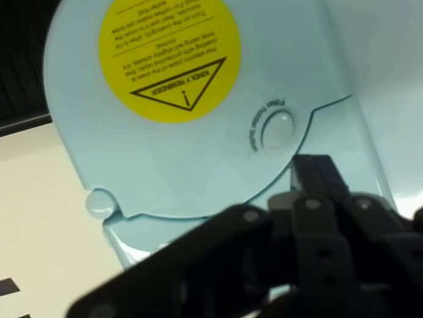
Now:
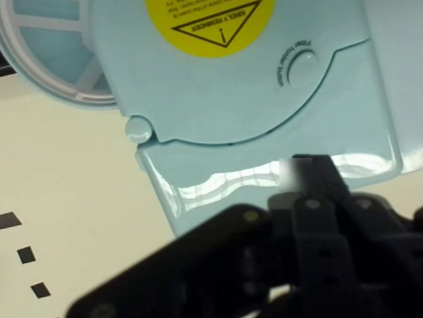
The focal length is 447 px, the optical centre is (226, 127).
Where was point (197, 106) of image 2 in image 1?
[163, 176]
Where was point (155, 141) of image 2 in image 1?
[120, 216]
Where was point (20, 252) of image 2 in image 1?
out of view
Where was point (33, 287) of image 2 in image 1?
out of view
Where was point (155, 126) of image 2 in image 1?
[119, 199]
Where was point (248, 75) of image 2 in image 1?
[218, 141]
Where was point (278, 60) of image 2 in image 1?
[249, 122]
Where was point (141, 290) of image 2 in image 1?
on the gripper
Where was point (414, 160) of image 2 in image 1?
hidden
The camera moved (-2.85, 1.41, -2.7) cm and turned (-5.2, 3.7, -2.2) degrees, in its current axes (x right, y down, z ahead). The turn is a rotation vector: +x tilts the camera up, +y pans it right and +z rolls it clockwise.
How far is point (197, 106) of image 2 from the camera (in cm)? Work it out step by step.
Match in image 1: (163, 176)
Lens distortion: small
With the camera's turn undone = (163, 176) rotated by (5.2, -3.7, 2.2) degrees = (133, 133)
Disparity in x = 133 - 197 = -64 px
Pixels from centre = 133 - 226 = -93 px
Depth = (focal length · move right - pixels from centre · move ahead) / disparity = (447 · (-2.85) - (-93) · (-2.7)) / (-64) = (-1273.95 - 251.1) / (-64) = -1525.05 / (-64) = 23.8 cm
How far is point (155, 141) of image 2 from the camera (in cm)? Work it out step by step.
Match in image 1: (120, 216)
Lens distortion: small
With the camera's turn undone = (120, 216) rotated by (5.2, -3.7, 2.2) degrees = (88, 171)
Disparity in x = 88 - 155 = -67 px
Pixels from centre = 88 - 226 = -138 px
Depth = (focal length · move right - pixels from centre · move ahead) / disparity = (447 · (-2.85) - (-138) · (-2.7)) / (-67) = (-1273.95 - 372.6) / (-67) = -1646.55 / (-67) = 24.6 cm
